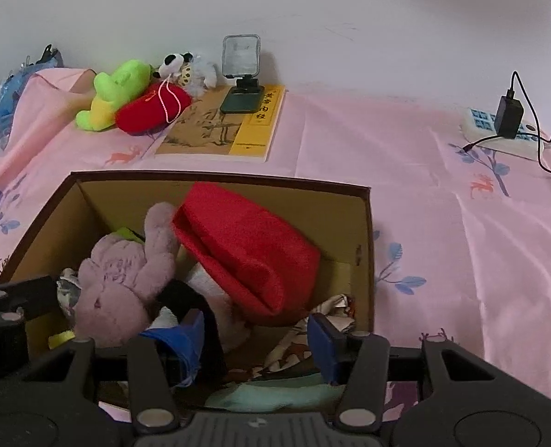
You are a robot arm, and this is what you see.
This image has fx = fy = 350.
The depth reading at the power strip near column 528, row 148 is 0.49m.
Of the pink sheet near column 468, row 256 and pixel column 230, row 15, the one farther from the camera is pixel column 230, row 15.
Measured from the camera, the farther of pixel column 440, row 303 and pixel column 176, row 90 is pixel column 176, row 90.
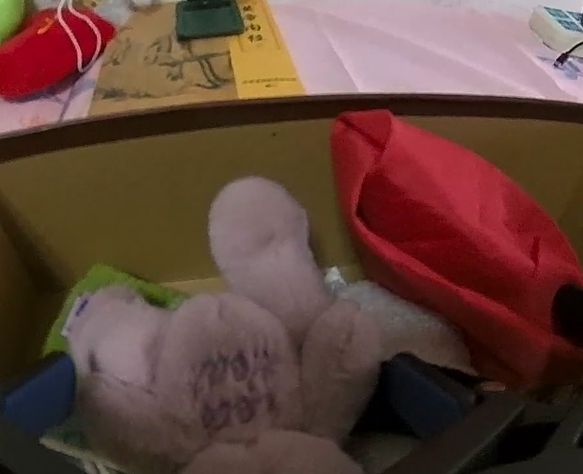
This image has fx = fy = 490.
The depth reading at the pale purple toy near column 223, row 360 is 0.14m.
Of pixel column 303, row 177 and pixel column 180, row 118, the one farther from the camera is pixel column 303, row 177.
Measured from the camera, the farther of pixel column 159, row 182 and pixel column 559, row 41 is pixel column 559, row 41.
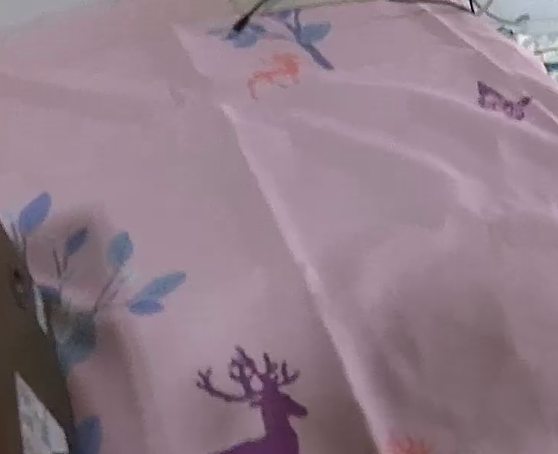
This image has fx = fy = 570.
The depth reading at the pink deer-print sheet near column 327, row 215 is 0.35m.
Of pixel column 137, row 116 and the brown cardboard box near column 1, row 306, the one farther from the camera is pixel column 137, row 116.
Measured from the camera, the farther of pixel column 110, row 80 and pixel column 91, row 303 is pixel column 110, row 80.
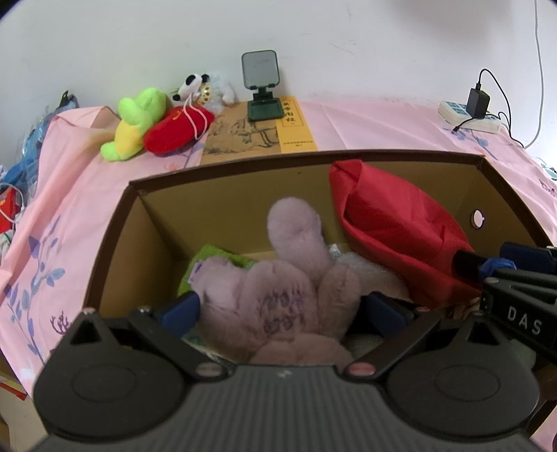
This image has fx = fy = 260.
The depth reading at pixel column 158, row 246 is 0.20m.
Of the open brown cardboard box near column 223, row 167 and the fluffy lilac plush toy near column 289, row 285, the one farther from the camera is the open brown cardboard box.
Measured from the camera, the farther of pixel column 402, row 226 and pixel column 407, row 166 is pixel column 407, row 166.
